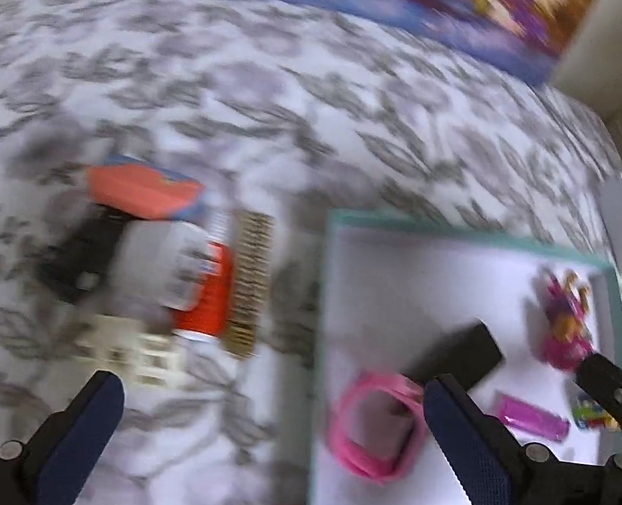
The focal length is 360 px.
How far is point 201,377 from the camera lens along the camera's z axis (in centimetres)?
18.2

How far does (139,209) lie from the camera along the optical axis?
0.607ft

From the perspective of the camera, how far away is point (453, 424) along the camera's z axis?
3.57 inches

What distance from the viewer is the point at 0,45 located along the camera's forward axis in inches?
9.49

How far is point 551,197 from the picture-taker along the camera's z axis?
30.4 cm

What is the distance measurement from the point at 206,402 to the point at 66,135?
0.711 ft

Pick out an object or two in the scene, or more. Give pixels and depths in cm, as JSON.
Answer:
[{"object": "pink watch", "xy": [375, 432], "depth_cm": 18.9}, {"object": "teal-rimmed tray", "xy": [381, 300], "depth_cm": 21.9}, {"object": "floral cloth", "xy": [159, 78], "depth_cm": 23.7}]

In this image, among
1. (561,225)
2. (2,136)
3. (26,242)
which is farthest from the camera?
(561,225)

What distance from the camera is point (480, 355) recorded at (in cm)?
17.6

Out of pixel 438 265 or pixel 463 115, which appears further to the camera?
pixel 463 115

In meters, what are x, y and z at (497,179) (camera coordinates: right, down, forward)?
(0.169, -0.066, 0.289)

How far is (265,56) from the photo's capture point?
0.928 feet

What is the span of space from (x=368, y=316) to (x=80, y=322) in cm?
17.2

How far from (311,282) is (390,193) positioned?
0.295 ft

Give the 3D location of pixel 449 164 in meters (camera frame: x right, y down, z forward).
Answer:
(0.117, -0.073, 0.280)

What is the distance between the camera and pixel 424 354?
0.213m

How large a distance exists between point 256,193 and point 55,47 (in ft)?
0.907

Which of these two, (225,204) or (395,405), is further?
(225,204)
